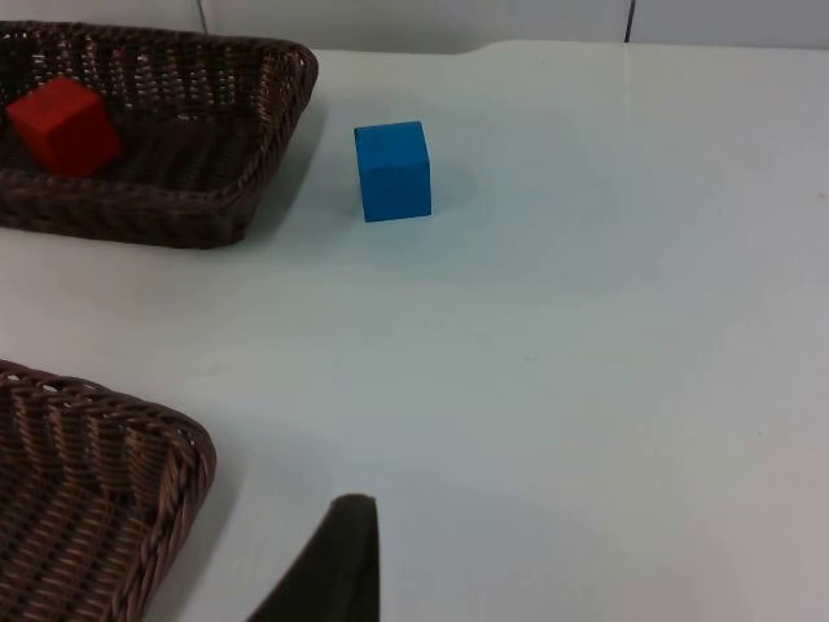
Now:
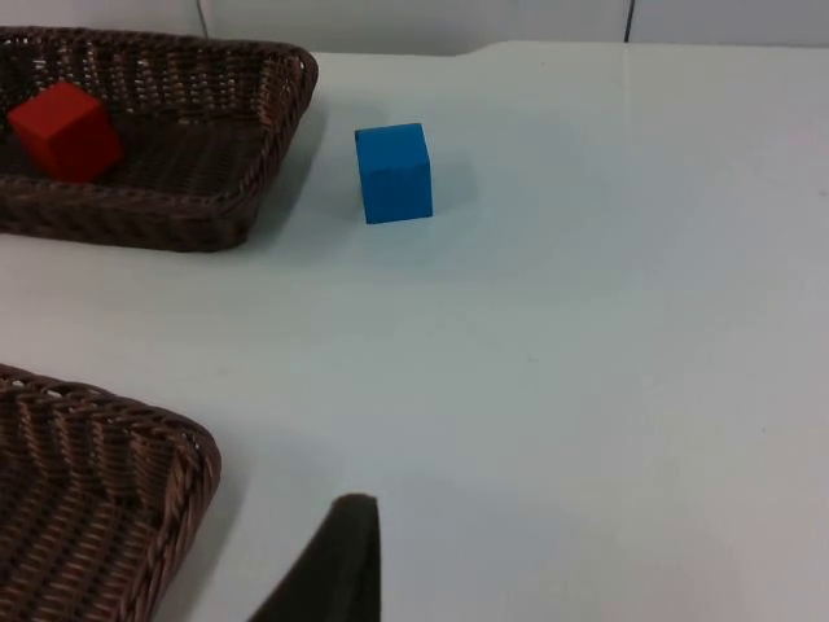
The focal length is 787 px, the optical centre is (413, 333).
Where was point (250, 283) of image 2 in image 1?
[248, 279]
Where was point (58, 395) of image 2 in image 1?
[54, 390]
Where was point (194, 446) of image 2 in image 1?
[190, 442]
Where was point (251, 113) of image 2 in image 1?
[251, 109]
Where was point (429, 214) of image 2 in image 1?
[428, 212]
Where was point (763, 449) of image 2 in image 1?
[761, 450]
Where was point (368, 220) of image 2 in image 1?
[367, 219]
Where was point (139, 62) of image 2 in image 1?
[138, 58]
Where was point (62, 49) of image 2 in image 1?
[62, 44]
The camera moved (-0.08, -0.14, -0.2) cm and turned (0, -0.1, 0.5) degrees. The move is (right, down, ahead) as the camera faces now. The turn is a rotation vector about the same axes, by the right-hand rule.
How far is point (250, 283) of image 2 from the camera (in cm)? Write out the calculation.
Match in image 1: (248, 279)
Lens distortion: small
Corrected for the turn = (248, 279) rotated by (0, 0.1, -0.5) degrees = (249, 280)
Parallax in y = 280 - 283 = -3 px, too small to triangulate
Depth by eye ≈ 54.8 cm
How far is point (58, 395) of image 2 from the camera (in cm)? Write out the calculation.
Match in image 1: (54, 390)
Lens distortion: small
Corrected for the turn = (54, 390) rotated by (0, 0.1, -0.5) degrees = (56, 393)
Parallax in x = 56 - 58 = -2 px, too small to triangulate
Depth by eye ≈ 41.6 cm
